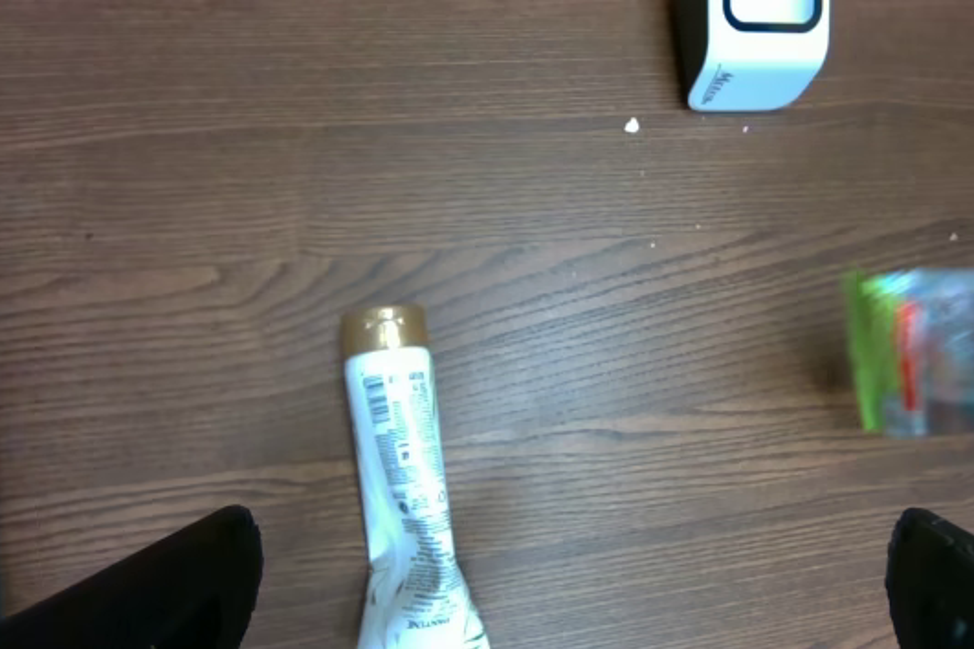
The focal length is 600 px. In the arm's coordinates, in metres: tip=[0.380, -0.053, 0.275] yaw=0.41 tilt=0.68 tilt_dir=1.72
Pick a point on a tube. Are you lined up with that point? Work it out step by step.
Tube: pixel (422, 622)
Where the gripper would land if lowered straight down: (470, 472)
Offset right in the picture ~ -0.023 m
Offset up in the picture ~ -0.074 m
Picture right, in the arm's axes = (cos(yaw), sin(yaw)) = (cos(0.41), sin(0.41)) = (0.917, 0.399)
Picture up, in the arm's axes = (-sin(yaw), cos(yaw)) = (-0.399, 0.917)
Move = offset right * picture right + offset up * picture up = -0.023 * (0.917, 0.399) + (-0.074) * (-0.399, 0.917) = (0.008, -0.077) m
Goal = tip + move = (0.380, -0.053) + (0.008, -0.077) = (0.388, -0.130) m
Distance to move = sqrt(0.008**2 + (-0.077)**2) = 0.077 m
Lined up (within 0.02 m)? 0.077 >= 0.02, so no
